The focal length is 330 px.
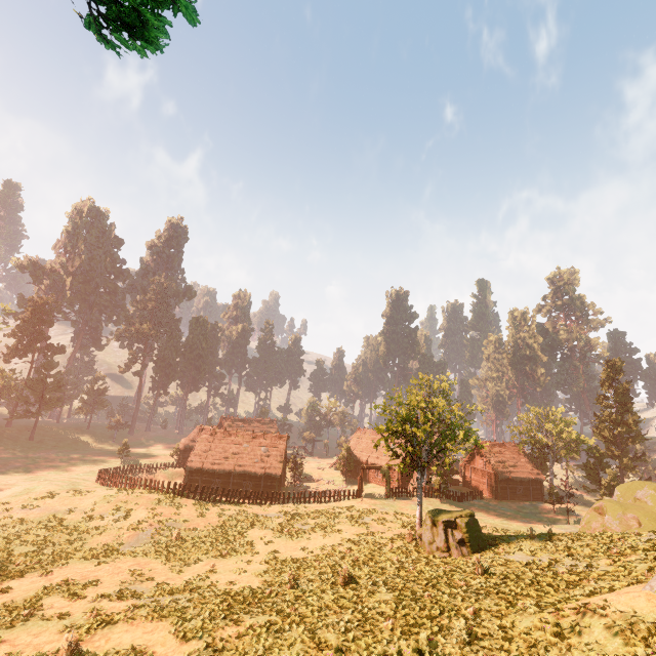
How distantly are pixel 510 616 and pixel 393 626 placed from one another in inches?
162

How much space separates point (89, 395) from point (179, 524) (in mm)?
55554

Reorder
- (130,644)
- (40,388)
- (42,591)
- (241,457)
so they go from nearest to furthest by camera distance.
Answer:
1. (130,644)
2. (42,591)
3. (241,457)
4. (40,388)

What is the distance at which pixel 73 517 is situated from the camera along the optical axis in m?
24.8

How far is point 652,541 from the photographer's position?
16453mm

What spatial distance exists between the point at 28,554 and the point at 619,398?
75168 mm

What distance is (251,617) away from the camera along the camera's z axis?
13.3 meters

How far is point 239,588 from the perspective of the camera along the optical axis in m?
16.9

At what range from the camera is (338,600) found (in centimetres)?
1416

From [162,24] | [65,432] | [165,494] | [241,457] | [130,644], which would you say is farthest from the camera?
[65,432]

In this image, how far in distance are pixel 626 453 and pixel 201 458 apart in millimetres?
68336

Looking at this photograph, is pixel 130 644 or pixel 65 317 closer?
pixel 130 644

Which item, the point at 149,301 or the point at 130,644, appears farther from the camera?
the point at 149,301

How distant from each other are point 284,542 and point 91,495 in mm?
17575

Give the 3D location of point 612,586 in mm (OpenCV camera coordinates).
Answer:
(10447, 9506, 12047)

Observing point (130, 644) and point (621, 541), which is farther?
point (621, 541)

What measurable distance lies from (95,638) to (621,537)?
25926mm

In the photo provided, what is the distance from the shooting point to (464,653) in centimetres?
970

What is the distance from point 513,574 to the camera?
616 inches

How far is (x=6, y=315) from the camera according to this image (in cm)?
6925

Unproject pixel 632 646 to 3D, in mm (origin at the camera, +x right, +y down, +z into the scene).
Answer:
(7339, 7660, 7895)

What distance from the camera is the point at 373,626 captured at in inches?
456

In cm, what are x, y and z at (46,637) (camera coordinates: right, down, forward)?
(-1070, 1175, 1247)
